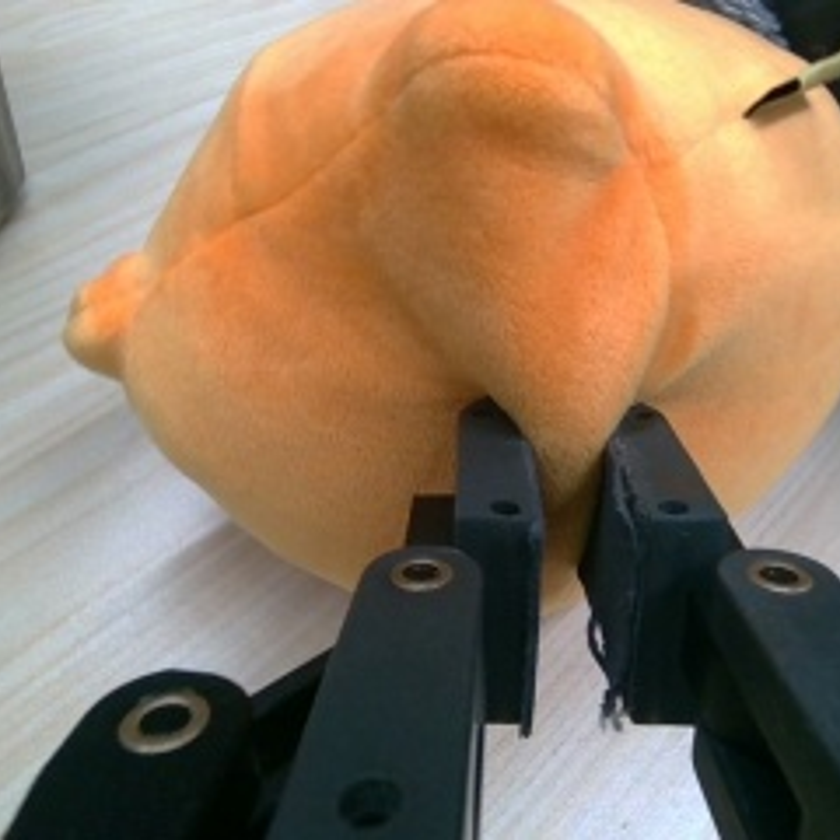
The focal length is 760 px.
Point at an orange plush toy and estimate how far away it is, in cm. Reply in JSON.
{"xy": [484, 264], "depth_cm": 8.6}
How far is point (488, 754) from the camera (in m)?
0.158
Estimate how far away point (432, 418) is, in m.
0.098
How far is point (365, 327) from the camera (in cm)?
9.5
